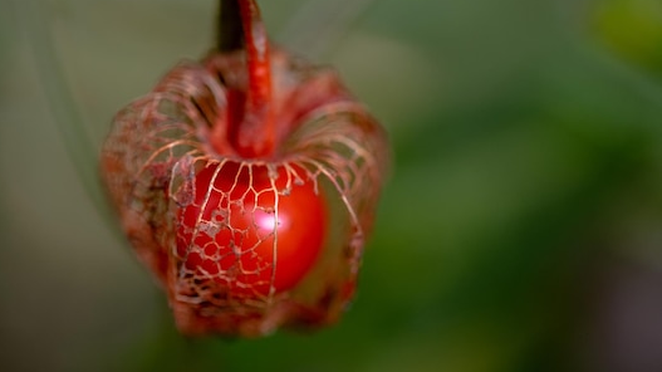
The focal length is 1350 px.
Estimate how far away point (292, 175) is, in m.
0.132
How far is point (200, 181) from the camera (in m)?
0.131
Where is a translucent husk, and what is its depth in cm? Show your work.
Pixel: (303, 153)
Edge pixels: (109, 136), (368, 231)
Size in pixels = sqrt((368 - 109)^2 + (231 - 136)^2) = 276 px
Physical size: about 2.8 cm
Depth = focal length * physical size / size in pixels = 1350 * 2.8 / 276 = 13.7 cm
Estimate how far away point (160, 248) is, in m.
0.137
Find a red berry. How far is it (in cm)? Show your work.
Pixel: (251, 228)
Edge pixels: (179, 255), (323, 202)
Size in pixels = sqrt((323 - 179)^2 + (255 - 202)^2) = 153 px
Physical size: about 1.5 cm
Depth = focal length * physical size / size in pixels = 1350 * 1.5 / 153 = 13.2 cm
